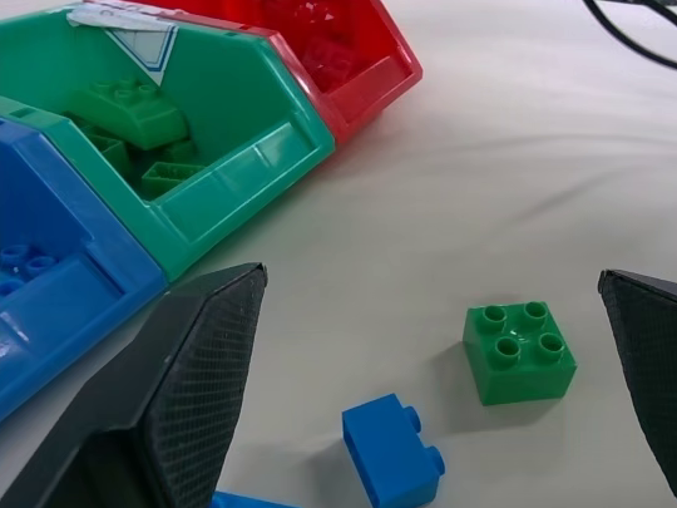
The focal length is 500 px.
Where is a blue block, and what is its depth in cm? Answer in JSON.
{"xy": [398, 469], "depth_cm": 14.4}
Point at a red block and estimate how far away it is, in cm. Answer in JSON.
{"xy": [334, 37], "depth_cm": 36.1}
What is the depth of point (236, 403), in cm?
8.3
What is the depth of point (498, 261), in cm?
23.3
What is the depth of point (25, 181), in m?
0.176
